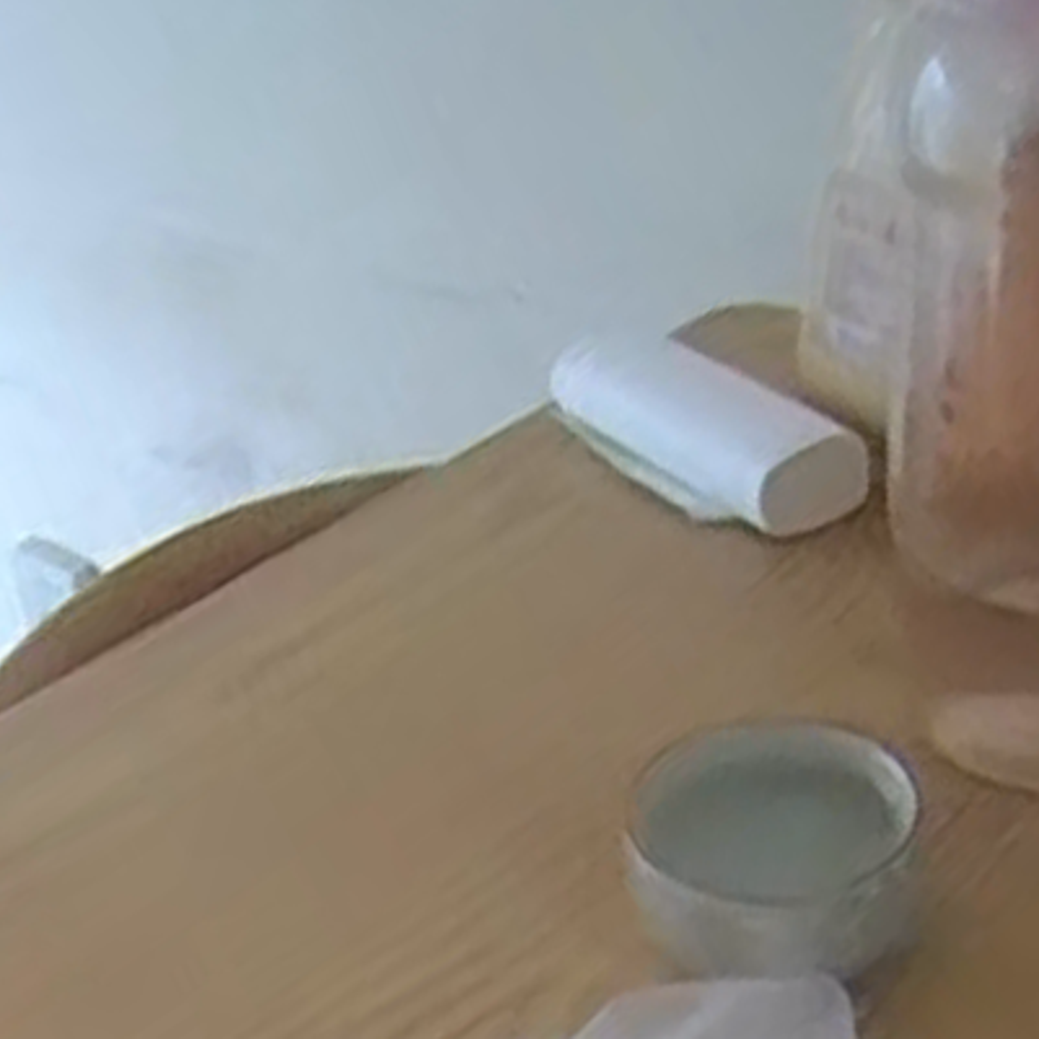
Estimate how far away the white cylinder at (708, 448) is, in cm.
82.4
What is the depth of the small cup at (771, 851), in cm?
55.2
